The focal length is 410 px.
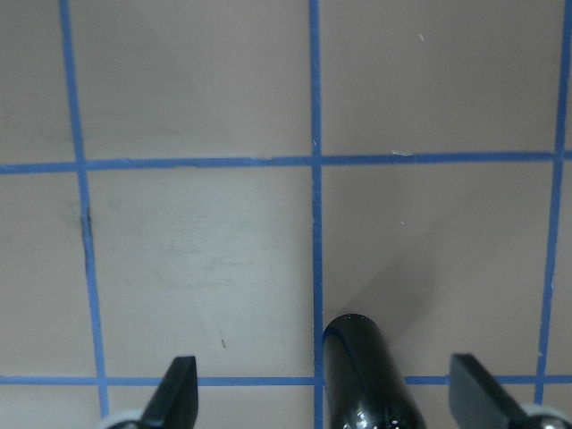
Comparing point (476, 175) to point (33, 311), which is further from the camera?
point (33, 311)

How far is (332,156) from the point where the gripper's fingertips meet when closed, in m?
0.281

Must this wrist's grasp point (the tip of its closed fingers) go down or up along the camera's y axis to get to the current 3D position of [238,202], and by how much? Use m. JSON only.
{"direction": "up", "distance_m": 0.070}

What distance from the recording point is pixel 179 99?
16.14 inches

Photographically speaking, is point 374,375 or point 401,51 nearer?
point 374,375

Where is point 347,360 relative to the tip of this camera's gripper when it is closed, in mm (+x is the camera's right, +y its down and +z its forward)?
(37, 66, 191)

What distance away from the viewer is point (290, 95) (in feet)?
1.335

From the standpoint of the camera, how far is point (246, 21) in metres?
0.397

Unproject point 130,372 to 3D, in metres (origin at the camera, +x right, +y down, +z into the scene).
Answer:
(-0.176, 0.175, 0.456)

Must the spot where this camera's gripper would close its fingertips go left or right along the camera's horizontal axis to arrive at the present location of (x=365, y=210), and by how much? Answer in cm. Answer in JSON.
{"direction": "right", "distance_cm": 6.6}

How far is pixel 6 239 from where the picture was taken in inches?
17.16

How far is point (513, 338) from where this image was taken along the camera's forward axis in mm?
440

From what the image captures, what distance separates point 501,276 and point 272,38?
13.20 inches

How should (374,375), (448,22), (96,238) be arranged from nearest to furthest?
(374,375) → (448,22) → (96,238)

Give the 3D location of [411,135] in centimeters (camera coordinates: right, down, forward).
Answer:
(12.1, -7.8, 41.0)

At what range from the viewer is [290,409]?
1.505 ft

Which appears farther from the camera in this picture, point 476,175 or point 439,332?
point 439,332

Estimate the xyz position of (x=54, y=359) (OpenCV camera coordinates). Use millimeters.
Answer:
(-260, 162, 456)

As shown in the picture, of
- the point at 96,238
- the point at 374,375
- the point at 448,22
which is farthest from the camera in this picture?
the point at 96,238

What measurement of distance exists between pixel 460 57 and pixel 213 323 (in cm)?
36.9

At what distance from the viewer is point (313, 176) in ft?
1.373

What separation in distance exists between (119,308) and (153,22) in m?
0.295

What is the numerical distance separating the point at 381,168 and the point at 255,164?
127 millimetres

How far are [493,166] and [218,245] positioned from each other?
29.0 cm

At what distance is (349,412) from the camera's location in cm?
28.8

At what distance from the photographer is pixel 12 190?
42.8cm

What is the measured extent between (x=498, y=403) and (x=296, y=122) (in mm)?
334
